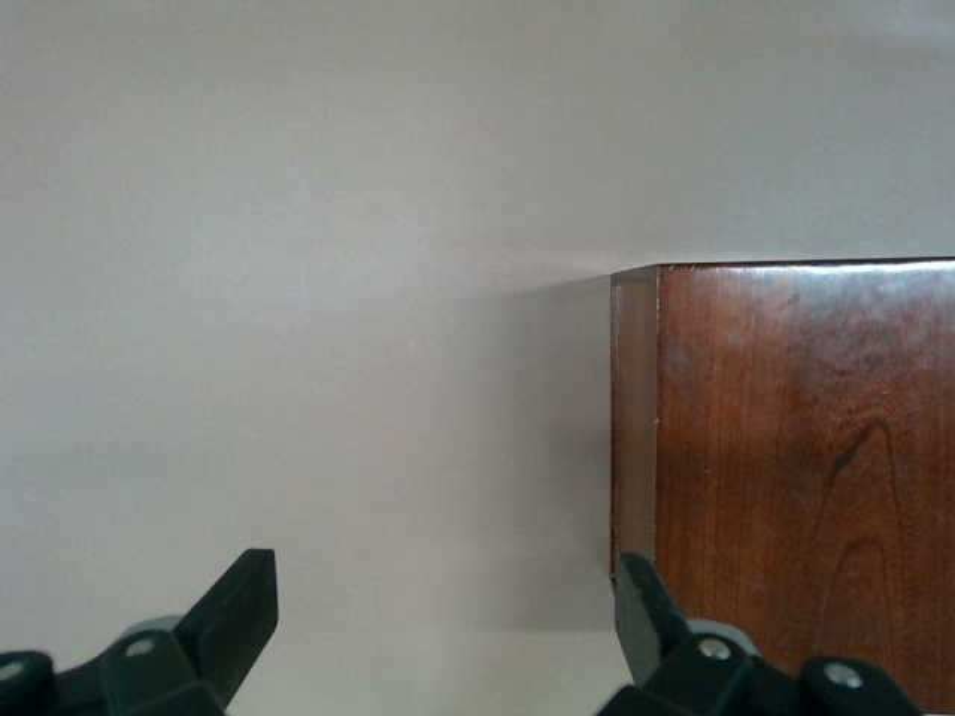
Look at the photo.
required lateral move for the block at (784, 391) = right
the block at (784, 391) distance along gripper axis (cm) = 25.5
